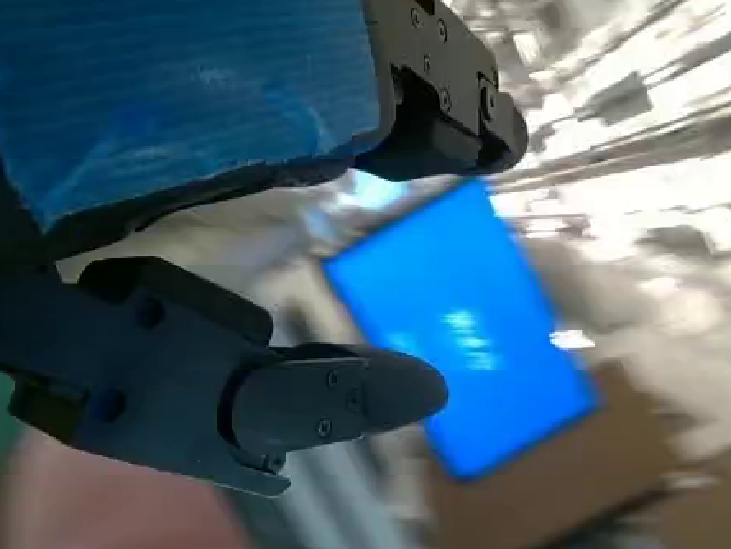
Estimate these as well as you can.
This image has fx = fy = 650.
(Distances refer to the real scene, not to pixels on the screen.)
distance from the spot at pixel (x=350, y=477) to the spot at pixel (x=196, y=508) is roughly 31.6 inches
Judging by eye, the spot at pixel (x=107, y=518) is 13.0 inches from the camera.
Between the spot at pixel (x=350, y=477) and the spot at pixel (x=196, y=508), the nearer to the camera turns out to be the spot at pixel (x=196, y=508).
Depth-wise, of the spot at pixel (x=551, y=273) and the spot at pixel (x=597, y=462), the nearer is the spot at pixel (x=597, y=462).
In camera coordinates, the spot at pixel (x=659, y=505) has a depth of 138.9 inches.
The camera depth at the spot at pixel (x=326, y=489) is 44.4 inches.
